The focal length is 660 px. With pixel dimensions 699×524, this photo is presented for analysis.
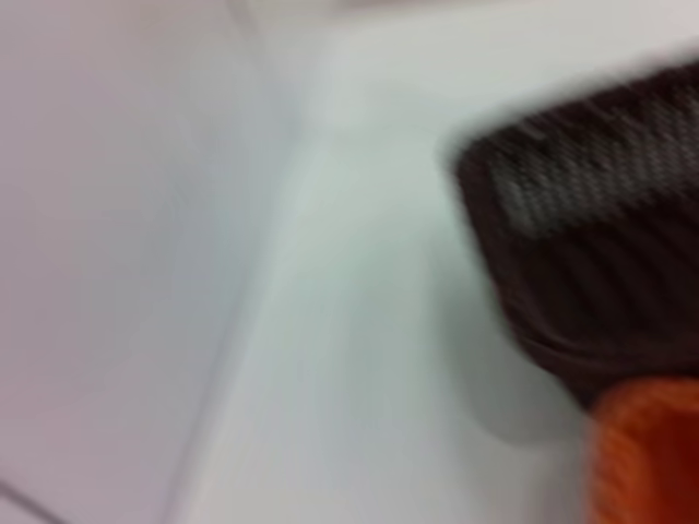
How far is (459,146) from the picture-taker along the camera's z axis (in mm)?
479

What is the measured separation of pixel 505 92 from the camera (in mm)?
676

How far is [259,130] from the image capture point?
0.67m

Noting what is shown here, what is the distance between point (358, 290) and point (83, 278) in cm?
22.8

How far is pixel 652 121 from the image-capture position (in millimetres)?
477

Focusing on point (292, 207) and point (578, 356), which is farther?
point (292, 207)

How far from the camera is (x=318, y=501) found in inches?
17.47

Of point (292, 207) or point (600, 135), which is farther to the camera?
point (292, 207)

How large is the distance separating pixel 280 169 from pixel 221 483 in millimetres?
334

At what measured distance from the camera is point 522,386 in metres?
0.45

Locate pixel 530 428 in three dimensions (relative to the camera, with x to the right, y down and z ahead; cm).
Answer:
(12.1, 10.5, 43.0)

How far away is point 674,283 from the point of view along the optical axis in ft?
1.52

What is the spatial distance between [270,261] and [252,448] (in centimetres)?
19.1

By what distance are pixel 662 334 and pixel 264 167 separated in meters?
0.39

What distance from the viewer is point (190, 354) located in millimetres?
515

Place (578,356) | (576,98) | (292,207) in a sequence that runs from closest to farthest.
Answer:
1. (578,356)
2. (576,98)
3. (292,207)

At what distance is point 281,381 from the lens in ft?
1.72

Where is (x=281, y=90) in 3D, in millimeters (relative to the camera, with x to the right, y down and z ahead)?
(-66, -190, 725)

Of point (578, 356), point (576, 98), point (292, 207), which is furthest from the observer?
point (292, 207)

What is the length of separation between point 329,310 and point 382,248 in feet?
0.25

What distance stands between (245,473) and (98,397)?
125mm

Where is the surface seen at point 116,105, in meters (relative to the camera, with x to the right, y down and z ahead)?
(-0.156, -0.110, 0.462)

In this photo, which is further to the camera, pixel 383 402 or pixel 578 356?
pixel 383 402
